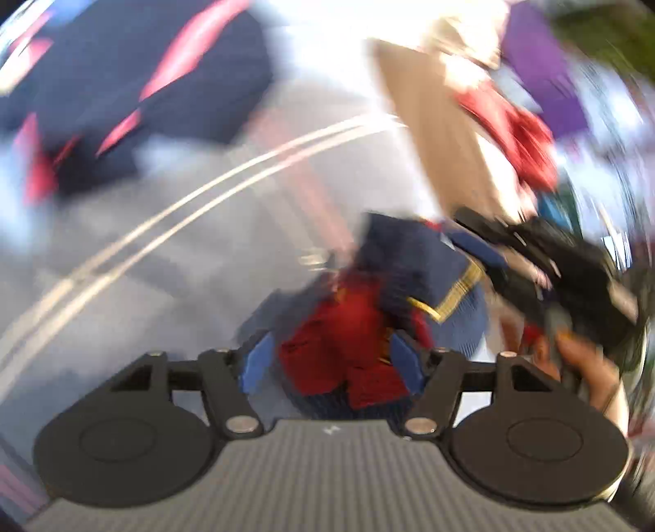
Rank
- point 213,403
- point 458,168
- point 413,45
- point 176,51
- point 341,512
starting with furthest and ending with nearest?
point 458,168 → point 413,45 → point 176,51 → point 213,403 → point 341,512

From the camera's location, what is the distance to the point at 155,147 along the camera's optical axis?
0.186 m

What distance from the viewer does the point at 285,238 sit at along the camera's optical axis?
0.275 metres

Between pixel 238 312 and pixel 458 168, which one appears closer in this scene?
pixel 238 312

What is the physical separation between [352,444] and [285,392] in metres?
0.205

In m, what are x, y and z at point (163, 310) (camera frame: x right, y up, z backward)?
(-0.118, -0.032, -0.197)

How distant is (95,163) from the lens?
155 mm

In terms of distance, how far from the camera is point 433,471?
0.046 meters

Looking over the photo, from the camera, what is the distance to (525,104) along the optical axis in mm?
1172

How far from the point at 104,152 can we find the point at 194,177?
0.077 metres

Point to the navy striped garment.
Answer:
(414, 266)

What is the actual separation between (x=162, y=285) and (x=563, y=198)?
334.7 cm

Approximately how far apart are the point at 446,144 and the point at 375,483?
107.7 cm

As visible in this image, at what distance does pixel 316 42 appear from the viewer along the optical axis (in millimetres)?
313

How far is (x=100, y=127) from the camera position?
150 millimetres

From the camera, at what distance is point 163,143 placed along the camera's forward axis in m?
0.189

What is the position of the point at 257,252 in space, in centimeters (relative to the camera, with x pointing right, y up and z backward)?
(-5.9, 1.3, -25.5)

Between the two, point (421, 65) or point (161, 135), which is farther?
point (421, 65)
